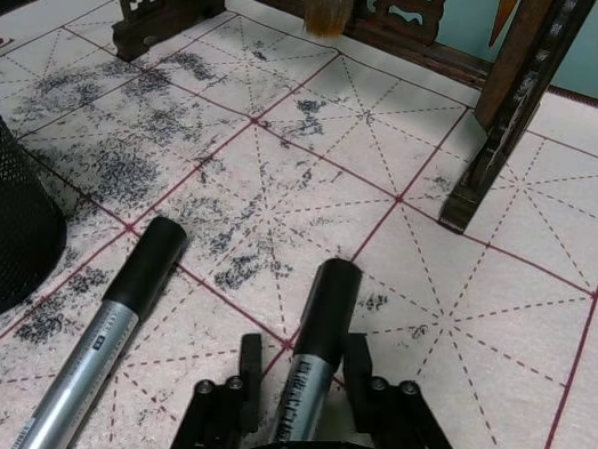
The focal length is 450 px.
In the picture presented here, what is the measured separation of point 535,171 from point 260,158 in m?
0.155

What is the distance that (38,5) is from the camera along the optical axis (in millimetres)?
358

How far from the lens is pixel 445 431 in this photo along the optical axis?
0.172 meters

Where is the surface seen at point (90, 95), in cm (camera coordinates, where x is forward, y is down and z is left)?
(28.6, -8.5, 13.7)

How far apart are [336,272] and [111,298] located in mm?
94

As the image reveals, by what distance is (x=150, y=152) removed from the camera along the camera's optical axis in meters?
0.255

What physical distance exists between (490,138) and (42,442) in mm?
216

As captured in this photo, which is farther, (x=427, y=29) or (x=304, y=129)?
(x=304, y=129)

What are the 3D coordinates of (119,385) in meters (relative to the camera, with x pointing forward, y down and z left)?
(0.178, 0.064, 0.072)

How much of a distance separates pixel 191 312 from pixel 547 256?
0.170 meters

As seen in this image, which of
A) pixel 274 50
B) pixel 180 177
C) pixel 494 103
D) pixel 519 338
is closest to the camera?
pixel 519 338

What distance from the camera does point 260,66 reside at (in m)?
0.311

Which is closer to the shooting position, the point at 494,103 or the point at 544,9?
the point at 544,9

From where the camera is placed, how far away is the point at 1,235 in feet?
0.574

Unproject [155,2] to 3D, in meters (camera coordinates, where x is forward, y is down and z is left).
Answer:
(0.310, -0.158, 0.102)

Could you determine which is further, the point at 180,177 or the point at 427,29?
the point at 180,177

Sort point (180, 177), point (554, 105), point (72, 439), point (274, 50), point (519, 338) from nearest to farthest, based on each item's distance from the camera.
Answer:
point (72, 439), point (519, 338), point (180, 177), point (554, 105), point (274, 50)

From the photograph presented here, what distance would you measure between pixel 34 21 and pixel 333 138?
267 mm

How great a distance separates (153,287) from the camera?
0.633 feet

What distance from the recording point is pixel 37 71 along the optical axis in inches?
11.85

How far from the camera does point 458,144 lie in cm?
26.9

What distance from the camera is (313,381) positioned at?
167 mm

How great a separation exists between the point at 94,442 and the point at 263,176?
0.478 feet
